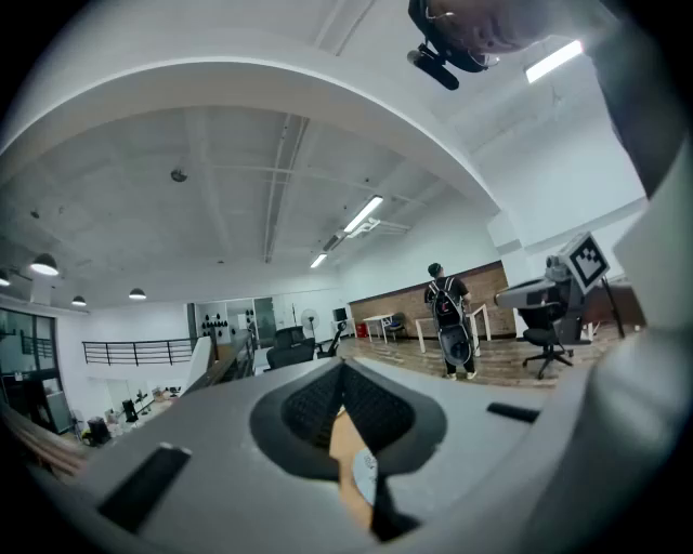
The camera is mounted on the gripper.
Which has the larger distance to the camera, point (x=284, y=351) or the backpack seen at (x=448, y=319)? the backpack seen at (x=448, y=319)
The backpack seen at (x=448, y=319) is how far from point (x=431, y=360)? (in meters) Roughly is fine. 1.2 meters
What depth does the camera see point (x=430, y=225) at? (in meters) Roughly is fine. 3.3 meters
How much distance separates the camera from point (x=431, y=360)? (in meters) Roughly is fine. 2.4 meters
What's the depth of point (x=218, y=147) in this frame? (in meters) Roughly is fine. 1.5 meters
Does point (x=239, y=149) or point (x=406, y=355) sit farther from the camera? point (x=406, y=355)
